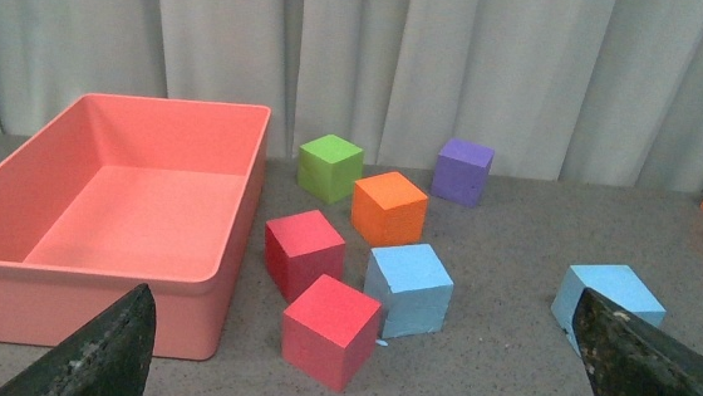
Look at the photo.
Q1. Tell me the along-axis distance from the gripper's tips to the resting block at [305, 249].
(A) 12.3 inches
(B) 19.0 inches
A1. A

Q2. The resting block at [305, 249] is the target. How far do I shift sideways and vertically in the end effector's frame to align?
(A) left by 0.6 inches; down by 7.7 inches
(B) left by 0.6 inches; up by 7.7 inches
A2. A

